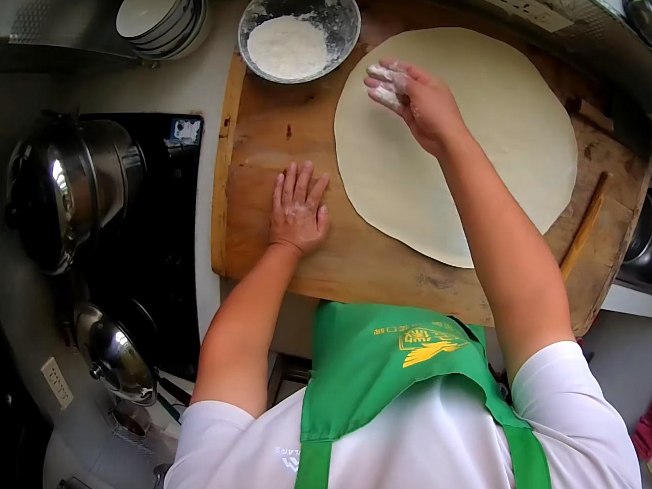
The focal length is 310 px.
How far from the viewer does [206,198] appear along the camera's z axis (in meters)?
0.64

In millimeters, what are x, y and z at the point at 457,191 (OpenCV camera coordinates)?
(161, -66, 349)

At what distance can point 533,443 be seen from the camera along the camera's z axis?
162 millimetres

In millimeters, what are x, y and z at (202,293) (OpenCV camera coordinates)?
(-312, 120, 724)

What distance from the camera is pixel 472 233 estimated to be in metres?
0.35

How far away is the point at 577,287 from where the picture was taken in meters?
0.53

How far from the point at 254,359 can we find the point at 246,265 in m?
0.31

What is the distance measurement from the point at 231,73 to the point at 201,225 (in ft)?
1.10

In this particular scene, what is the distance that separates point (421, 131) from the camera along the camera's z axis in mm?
351

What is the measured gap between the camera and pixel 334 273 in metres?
0.59

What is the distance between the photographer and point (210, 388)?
30.2cm

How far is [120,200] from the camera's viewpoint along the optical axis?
505 mm

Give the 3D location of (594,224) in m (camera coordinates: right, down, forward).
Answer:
(0.562, -0.044, 0.463)

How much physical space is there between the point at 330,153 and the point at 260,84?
18.2 centimetres

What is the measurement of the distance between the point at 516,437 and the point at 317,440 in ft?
0.55

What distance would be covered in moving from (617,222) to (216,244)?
3.018ft

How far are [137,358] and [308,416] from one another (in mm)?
578

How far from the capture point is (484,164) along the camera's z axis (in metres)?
0.32
